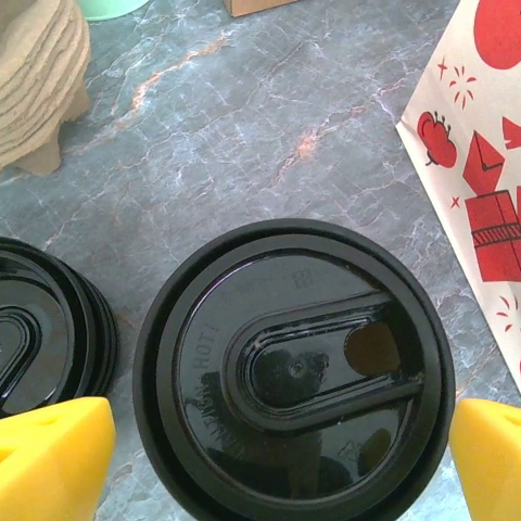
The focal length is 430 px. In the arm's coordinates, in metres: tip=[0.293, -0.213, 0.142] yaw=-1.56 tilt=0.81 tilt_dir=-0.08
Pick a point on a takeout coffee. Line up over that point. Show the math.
Takeout coffee: pixel (297, 369)
Where the gripper would land: (277, 419)
Error right in the image ≈ 0.005 m
Error up in the image ≈ 0.012 m
Image right, in the arm's axes = (cos(yaw), sin(yaw)) = (cos(-1.56), sin(-1.56)) = (0.011, -1.000)
Image up, in the arm's axes = (-sin(yaw), cos(yaw)) = (1.000, 0.011)
Move = error right × image right + error up × image up = 0.005 × (0.011, -1.000) + 0.012 × (1.000, 0.011) = (0.012, -0.005) m
New position = tip + move = (0.293, -0.213) + (0.012, -0.005) = (0.305, -0.218) m
Distance to move = √(0.012² + (-0.005)²) = 0.013 m
Lined up before the move (within 0.02 m)? 0.013 < 0.02, so yes
